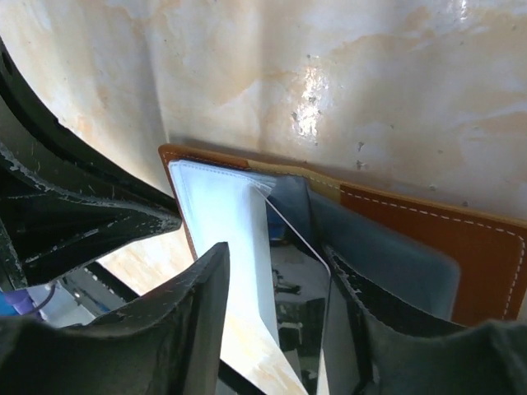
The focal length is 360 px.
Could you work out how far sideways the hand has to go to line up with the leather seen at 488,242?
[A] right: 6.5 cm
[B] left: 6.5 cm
A
